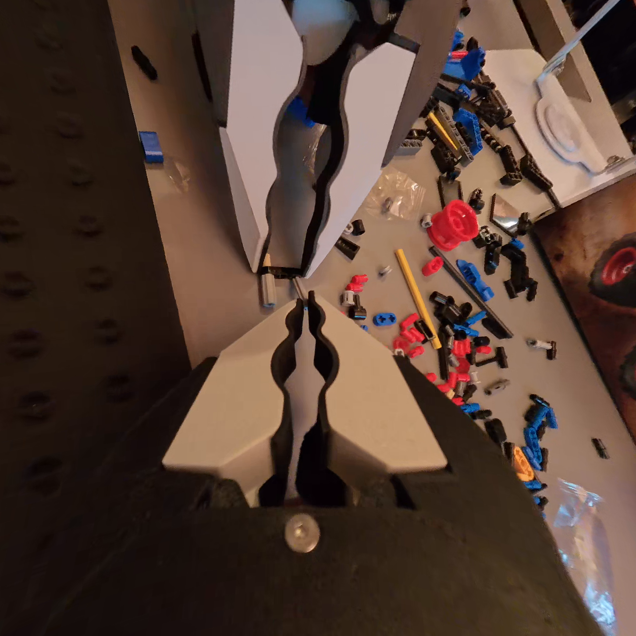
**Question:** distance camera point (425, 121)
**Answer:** Roughly 26.5 centimetres

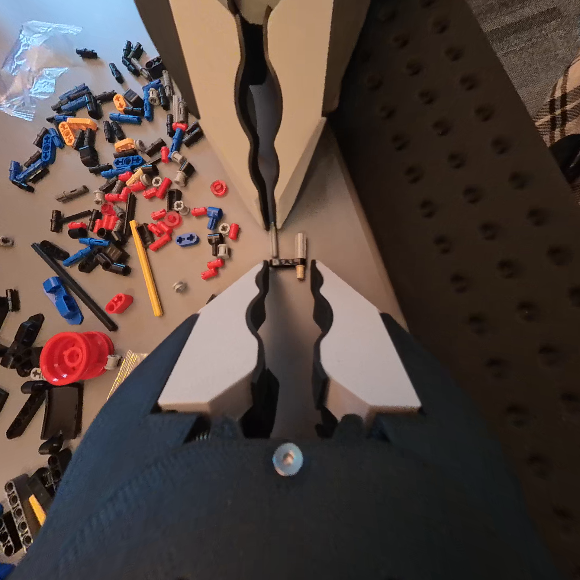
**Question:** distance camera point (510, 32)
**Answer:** Roughly 92.6 centimetres

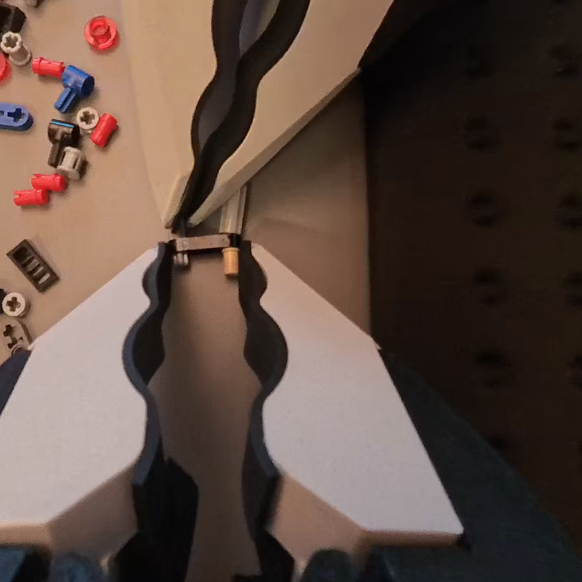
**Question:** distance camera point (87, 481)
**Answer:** Roughly 6.4 centimetres

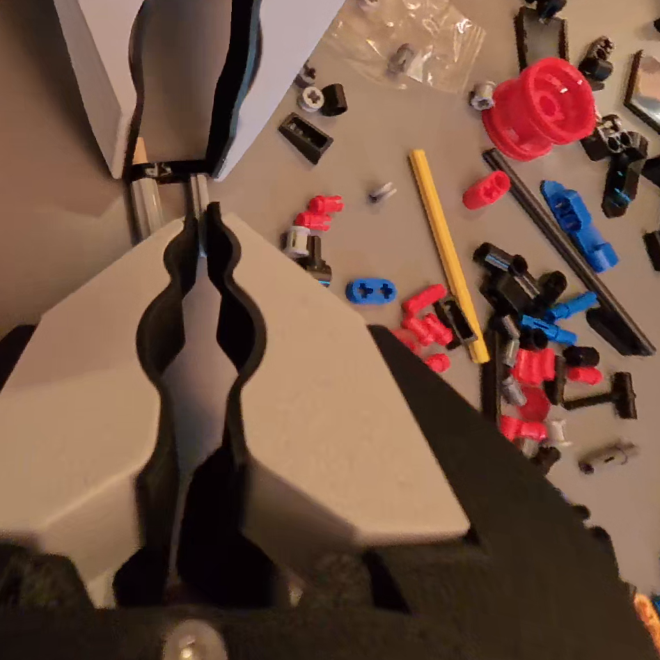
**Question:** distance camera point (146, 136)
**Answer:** Roughly 14.5 centimetres

